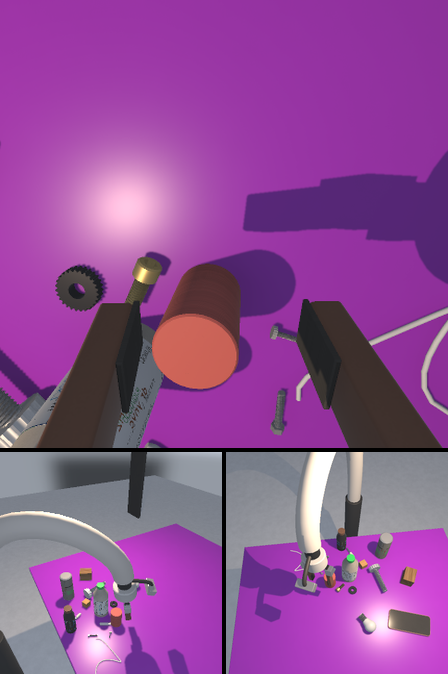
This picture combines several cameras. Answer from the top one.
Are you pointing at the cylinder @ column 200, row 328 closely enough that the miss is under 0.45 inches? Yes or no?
No

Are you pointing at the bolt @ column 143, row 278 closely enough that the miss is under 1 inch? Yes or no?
No

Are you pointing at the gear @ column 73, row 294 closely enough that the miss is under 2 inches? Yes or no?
No

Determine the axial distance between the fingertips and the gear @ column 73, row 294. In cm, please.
10.3

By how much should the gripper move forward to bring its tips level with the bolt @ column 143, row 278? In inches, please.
3.3

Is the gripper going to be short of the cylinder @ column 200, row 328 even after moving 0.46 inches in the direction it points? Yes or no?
Yes

